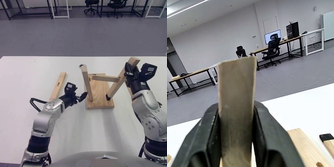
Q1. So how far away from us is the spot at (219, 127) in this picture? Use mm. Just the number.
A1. 67

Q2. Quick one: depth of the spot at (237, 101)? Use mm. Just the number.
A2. 67

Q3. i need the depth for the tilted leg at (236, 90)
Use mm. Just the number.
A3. 67

